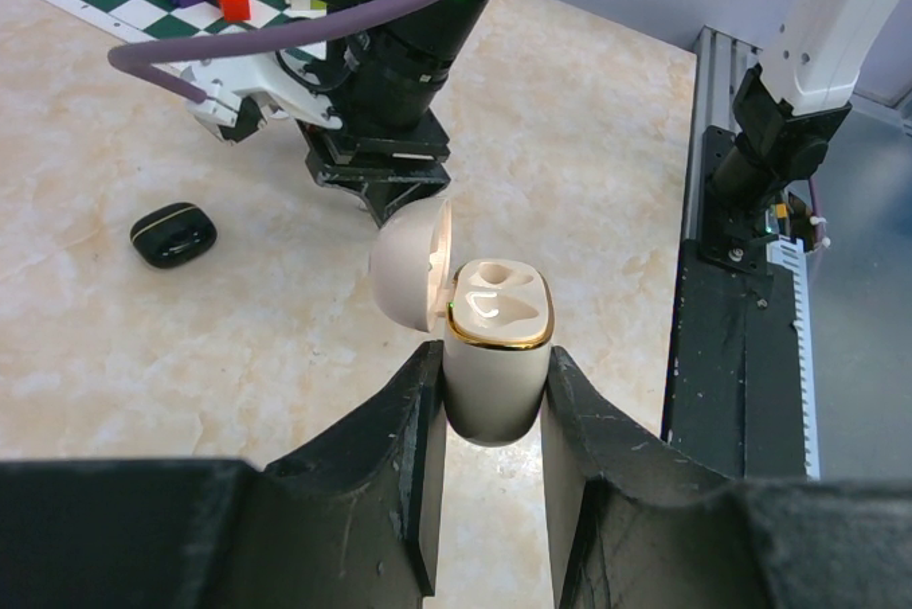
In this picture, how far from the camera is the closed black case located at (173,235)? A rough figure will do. Approx. 41 centimetres
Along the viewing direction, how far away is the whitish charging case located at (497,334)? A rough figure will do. Approx. 11 centimetres
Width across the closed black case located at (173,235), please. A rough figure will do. Approx. 5 centimetres
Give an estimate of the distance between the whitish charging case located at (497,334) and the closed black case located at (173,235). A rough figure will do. Approx. 38 centimetres
